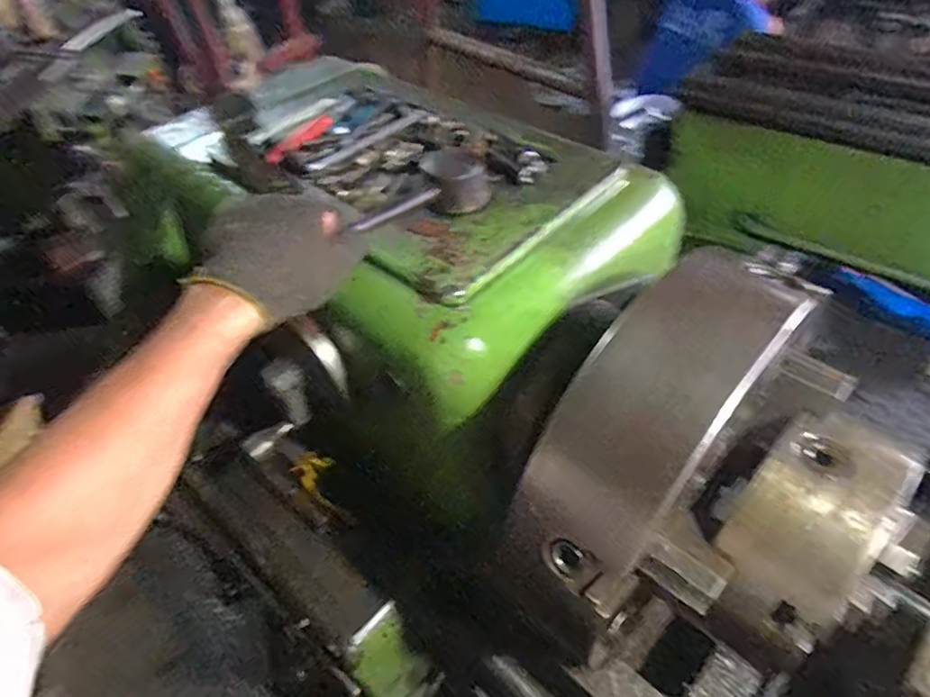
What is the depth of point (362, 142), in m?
0.697
